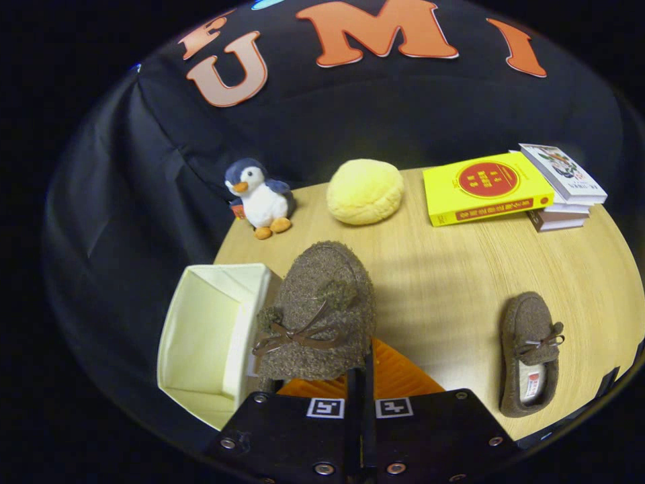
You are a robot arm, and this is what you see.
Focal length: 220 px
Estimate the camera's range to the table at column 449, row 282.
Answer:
I'd say 0.325 meters.
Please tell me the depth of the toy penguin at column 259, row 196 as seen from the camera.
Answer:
That's 0.526 meters.
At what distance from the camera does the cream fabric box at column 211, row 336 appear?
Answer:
Maybe 0.359 meters.
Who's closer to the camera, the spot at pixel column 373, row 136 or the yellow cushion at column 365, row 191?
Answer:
The closer one is the yellow cushion at column 365, row 191.
